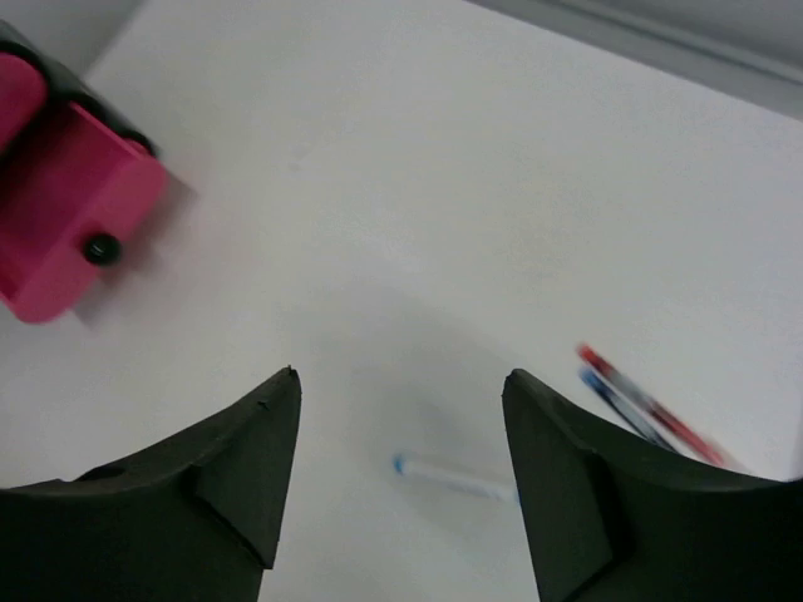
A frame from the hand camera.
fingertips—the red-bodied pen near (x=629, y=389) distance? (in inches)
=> 9.9
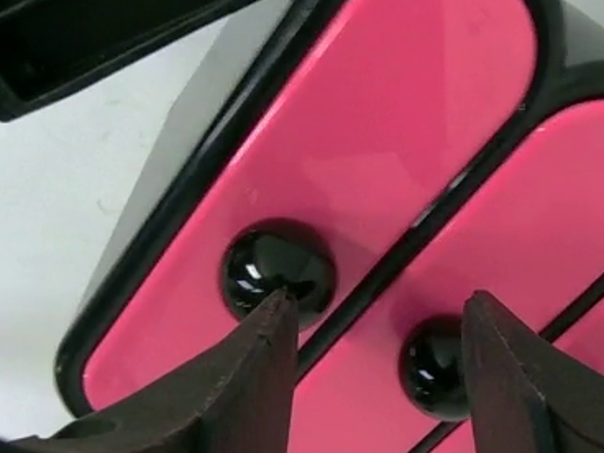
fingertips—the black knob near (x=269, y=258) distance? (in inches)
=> 1.2
